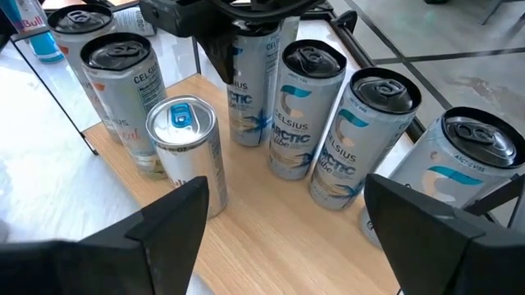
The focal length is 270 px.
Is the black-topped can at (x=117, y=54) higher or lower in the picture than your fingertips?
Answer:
Higher.
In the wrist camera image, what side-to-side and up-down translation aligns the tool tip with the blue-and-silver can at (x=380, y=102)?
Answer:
Right: 75 millimetres, up: 17 millimetres.
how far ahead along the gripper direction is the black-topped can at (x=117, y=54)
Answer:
127 millimetres.
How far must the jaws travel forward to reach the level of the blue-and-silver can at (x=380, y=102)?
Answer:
96 millimetres.
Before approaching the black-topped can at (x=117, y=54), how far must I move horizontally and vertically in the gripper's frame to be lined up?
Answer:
Left: 125 millimetres, up: 50 millimetres.
